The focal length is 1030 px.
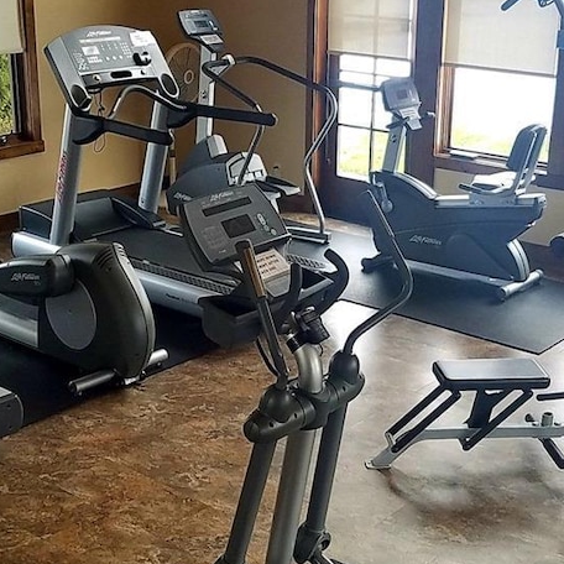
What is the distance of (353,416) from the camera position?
4481mm

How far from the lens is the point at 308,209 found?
7789 millimetres

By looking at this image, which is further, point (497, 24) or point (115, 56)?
point (497, 24)

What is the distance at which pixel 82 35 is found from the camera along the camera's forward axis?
5.38 meters

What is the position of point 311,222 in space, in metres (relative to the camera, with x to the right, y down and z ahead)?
(0.21, -0.44, 7.52)

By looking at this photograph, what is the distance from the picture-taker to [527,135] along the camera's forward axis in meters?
5.78

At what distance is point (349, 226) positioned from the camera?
24.4 ft

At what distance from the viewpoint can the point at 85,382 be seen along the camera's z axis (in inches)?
180

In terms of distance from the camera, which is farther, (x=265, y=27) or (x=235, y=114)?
(x=265, y=27)

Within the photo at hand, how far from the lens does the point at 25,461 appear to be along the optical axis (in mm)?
4074

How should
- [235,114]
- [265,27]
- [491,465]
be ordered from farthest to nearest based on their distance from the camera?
1. [265,27]
2. [235,114]
3. [491,465]

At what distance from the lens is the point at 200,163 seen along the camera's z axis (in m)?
6.49

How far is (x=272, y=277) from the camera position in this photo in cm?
245

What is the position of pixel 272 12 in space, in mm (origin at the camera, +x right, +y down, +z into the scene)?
(-68, -1974, 7512)

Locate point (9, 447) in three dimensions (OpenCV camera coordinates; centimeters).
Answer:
(-110, 67, 418)

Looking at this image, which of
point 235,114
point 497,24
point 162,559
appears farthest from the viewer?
point 497,24

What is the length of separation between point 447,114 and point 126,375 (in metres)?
3.28

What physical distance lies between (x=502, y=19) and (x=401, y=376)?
8.91 ft

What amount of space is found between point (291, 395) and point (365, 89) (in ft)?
16.9

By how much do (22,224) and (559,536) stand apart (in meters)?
4.08

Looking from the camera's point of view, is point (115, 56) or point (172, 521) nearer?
point (172, 521)

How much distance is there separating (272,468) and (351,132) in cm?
392

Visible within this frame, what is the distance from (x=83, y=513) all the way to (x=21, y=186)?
400 cm
